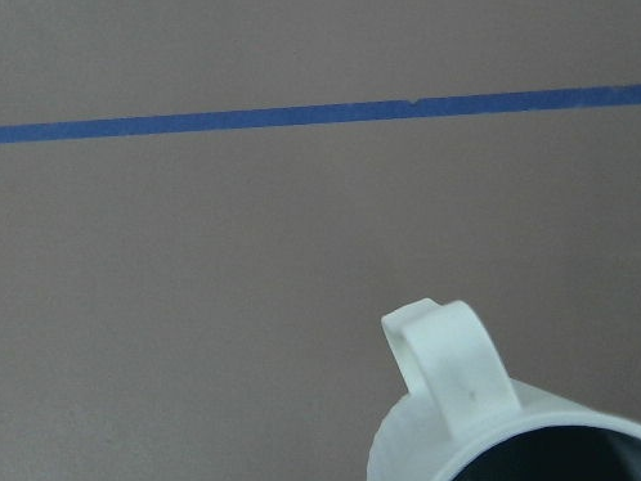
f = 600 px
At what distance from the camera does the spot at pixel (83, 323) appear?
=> 35.8 cm.
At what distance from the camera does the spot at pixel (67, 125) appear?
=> 34.9 cm.
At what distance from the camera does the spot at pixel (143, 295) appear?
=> 34.9 cm.
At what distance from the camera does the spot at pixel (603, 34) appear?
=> 29.1 cm.
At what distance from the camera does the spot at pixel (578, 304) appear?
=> 30.3 cm.
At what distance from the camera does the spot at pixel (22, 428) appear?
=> 37.0 cm.
